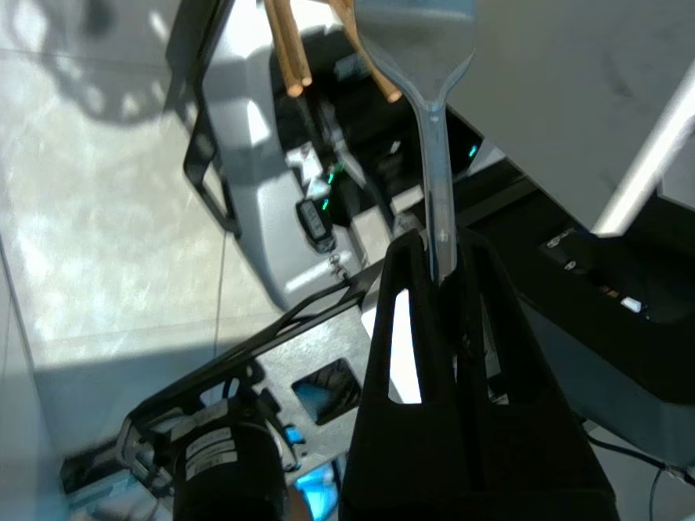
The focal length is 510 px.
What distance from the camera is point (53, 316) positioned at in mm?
1067

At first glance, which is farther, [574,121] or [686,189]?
[686,189]

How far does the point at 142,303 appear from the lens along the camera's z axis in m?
1.134

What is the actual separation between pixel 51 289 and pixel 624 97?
108.0 centimetres

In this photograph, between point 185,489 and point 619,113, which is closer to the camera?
point 619,113

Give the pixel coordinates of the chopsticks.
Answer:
(286, 40)

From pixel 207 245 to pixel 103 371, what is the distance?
0.411 m

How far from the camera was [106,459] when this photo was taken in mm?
1453

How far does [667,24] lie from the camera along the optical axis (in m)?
0.174

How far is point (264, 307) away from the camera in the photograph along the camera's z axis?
50.68 inches

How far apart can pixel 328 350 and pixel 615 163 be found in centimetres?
29.5

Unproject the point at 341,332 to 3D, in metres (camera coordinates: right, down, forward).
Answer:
(-0.004, 0.062, 0.437)

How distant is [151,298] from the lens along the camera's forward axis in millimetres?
1134

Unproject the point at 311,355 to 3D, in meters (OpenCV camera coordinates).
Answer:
(-0.030, 0.081, 0.439)

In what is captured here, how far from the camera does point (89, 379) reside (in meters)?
1.222

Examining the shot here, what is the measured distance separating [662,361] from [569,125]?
5.76 inches

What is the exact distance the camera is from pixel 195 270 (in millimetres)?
1133

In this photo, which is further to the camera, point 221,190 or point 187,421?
point 221,190

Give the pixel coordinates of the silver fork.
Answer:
[435,142]
